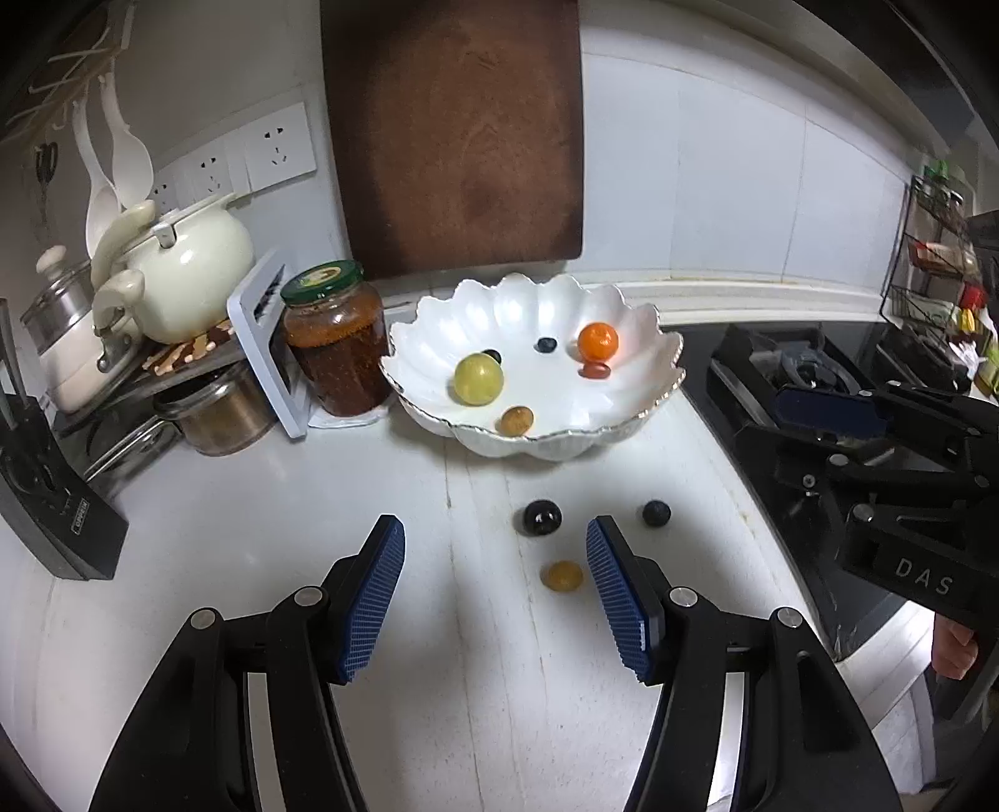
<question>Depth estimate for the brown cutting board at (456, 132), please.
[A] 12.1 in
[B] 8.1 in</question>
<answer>[A] 12.1 in</answer>
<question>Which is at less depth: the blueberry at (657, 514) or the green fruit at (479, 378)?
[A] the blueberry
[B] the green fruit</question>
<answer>[A] the blueberry</answer>
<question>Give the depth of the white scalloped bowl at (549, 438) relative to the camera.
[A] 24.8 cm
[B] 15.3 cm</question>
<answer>[A] 24.8 cm</answer>
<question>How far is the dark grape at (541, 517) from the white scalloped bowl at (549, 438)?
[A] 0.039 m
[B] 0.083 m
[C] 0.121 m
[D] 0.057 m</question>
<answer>[D] 0.057 m</answer>
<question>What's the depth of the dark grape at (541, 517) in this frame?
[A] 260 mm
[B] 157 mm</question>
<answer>[A] 260 mm</answer>
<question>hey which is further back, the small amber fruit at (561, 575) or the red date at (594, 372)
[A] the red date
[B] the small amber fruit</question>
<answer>[A] the red date</answer>
